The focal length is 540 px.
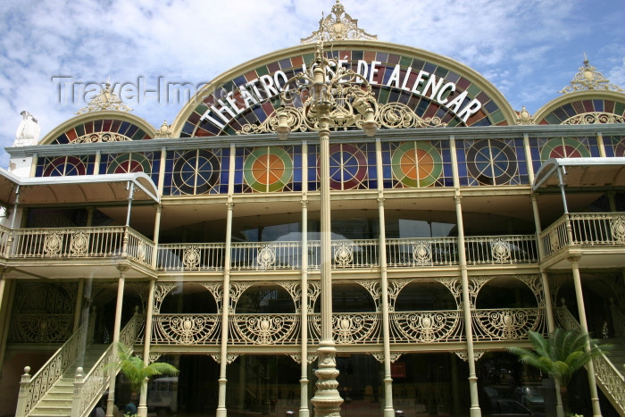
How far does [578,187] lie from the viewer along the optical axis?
62.0ft

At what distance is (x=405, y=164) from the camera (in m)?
19.4

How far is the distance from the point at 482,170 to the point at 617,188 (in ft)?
15.2

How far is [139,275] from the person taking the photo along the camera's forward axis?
18188 millimetres

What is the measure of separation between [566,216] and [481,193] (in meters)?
3.32

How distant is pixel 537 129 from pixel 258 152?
1011cm

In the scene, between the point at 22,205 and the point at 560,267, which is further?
the point at 22,205

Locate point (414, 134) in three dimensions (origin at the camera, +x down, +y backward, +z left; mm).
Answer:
(-2687, -19406, -3707)

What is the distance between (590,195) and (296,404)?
12.9 meters

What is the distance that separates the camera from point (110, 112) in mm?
20969

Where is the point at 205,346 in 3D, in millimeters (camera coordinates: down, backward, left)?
(4628, -18016, 3591)

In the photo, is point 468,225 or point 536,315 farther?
point 468,225

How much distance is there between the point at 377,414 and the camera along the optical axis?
60.0ft

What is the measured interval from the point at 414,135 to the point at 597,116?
691cm

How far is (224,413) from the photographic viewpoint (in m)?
16.9

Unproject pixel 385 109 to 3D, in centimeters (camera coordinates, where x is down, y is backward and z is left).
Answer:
(-368, -1989, -270)

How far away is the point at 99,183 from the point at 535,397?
55.3 feet

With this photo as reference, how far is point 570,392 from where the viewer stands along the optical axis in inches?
767

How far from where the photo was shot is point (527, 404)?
61.2ft

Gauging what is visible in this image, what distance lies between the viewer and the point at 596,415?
15.0 metres
